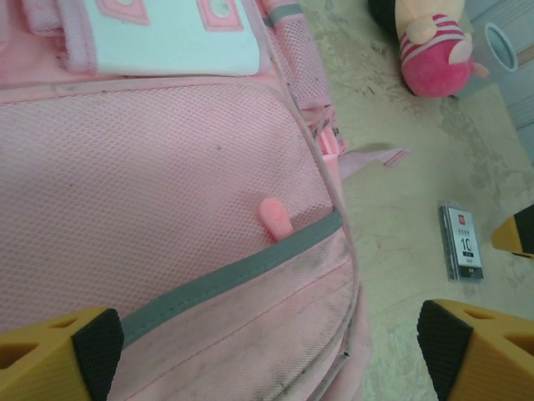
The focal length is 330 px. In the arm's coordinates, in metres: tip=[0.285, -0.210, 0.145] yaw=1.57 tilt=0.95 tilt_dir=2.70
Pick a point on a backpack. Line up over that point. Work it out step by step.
Backpack: pixel (171, 200)
Spot straight below the gripper: (212, 323)
Gap right in the image ~ -0.021 m
Gap up in the image ~ 0.049 m
Image right, in the arm's axes = (cos(yaw), sin(yaw)) = (cos(1.57), sin(1.57)) = (0.001, 1.000)
Image up, in the arm's axes = (-sin(yaw), cos(yaw)) = (-1.000, 0.001)
Move = gap right * image right + gap up * image up = -0.021 * (0.001, 1.000) + 0.049 * (-1.000, 0.001) = (-0.049, -0.021) m
Target = tip + move = (0.285, -0.210) + (-0.049, -0.021) = (0.236, -0.231) m
Distance to move = sqrt((-0.049)**2 + (-0.021)**2) = 0.053 m
Lined up before moving (within 0.02 m)? 0.053 >= 0.02, so no
